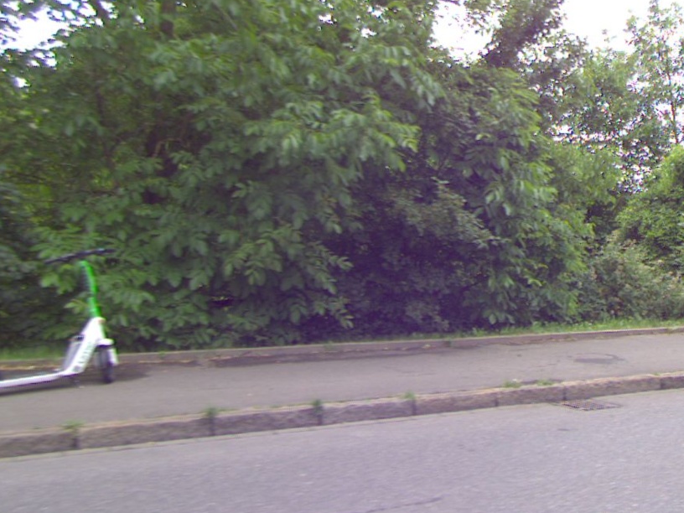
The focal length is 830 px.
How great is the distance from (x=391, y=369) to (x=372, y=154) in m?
2.73

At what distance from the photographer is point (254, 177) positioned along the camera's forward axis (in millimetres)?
9656

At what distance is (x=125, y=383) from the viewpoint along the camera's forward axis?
750 centimetres

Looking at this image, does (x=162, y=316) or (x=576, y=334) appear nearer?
(x=162, y=316)

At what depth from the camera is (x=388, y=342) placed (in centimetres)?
991

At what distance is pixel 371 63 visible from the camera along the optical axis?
33.5 feet

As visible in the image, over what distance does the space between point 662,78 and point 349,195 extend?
21.1 metres

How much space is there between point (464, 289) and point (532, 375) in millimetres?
3472

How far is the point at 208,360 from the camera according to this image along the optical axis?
8.79 metres

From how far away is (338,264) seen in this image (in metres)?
10.5

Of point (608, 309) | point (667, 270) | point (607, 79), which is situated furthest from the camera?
point (607, 79)

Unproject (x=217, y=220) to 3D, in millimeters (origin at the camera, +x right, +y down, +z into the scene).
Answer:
(-1516, -445, 10683)

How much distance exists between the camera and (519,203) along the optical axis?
10.6 metres

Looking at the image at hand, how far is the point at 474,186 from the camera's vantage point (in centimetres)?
1126

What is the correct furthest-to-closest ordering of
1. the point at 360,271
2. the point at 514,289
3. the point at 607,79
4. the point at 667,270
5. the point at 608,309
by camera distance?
the point at 607,79, the point at 667,270, the point at 608,309, the point at 514,289, the point at 360,271

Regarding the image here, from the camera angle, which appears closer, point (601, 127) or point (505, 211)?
point (505, 211)

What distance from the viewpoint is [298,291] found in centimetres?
1028

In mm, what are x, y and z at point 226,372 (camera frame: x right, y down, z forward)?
(-1052, 1046, 8042)

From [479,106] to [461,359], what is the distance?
3.41 meters

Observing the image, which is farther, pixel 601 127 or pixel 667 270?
pixel 601 127

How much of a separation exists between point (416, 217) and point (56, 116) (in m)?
4.17

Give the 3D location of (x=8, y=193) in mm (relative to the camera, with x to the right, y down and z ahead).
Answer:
(-3345, -624, 9050)

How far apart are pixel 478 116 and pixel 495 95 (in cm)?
41
